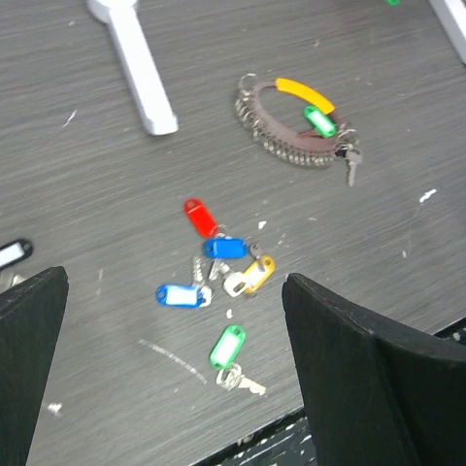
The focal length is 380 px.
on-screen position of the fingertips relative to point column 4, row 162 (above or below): below
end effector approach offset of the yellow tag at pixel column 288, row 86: 14.2 inches
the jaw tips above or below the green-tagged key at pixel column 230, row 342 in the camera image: above
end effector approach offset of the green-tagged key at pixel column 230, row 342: 3.1 inches
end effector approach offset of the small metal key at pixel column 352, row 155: 11.5 inches
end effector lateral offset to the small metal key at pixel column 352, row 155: 8.5 inches to the right
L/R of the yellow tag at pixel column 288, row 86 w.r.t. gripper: right
